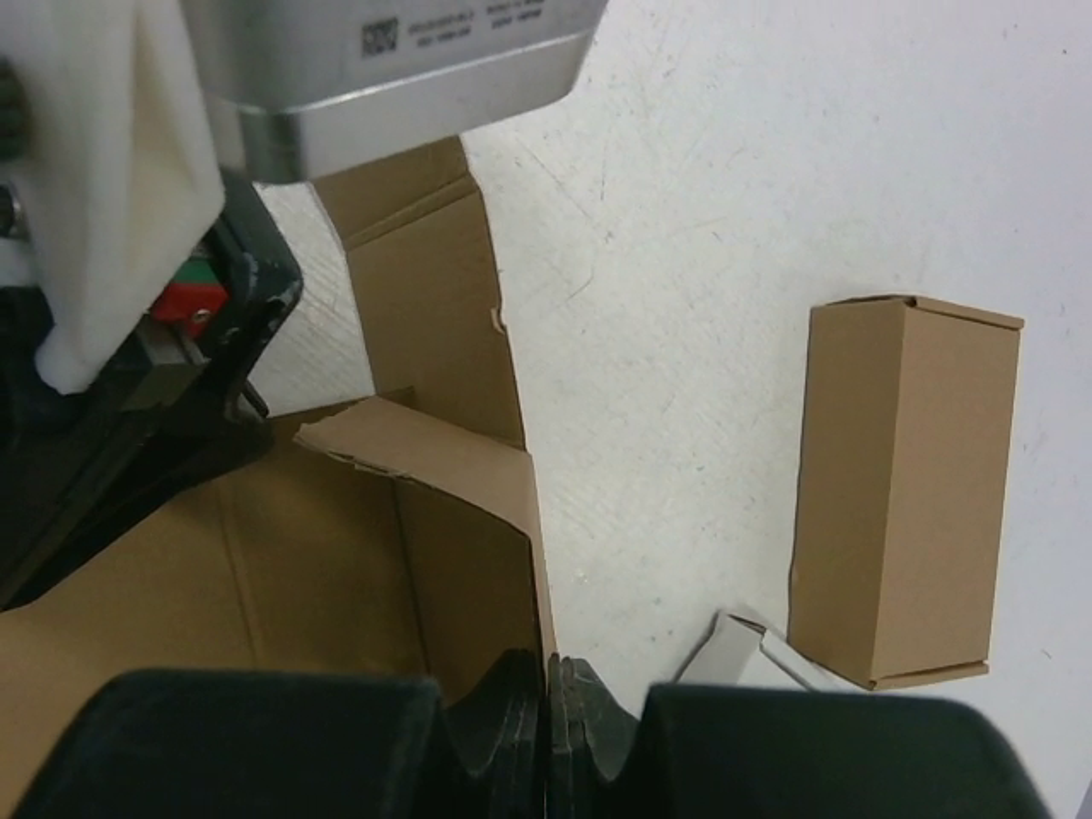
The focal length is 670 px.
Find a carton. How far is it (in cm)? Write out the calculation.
Location: (901, 487)
Opposite edges: (798, 483), (1003, 503)
Apparent size = √((1003 − 798)² + (503 − 483)²) = 206 px
Physical size ≈ 10.1 cm
Distance from the camera = focal length × physical size ÷ apparent size = 670 × 10.1 ÷ 206 = 32.8 cm
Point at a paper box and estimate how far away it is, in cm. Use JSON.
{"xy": [418, 307], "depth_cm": 20.4}
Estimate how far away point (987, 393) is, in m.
0.32
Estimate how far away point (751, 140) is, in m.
0.32
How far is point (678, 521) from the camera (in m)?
0.31
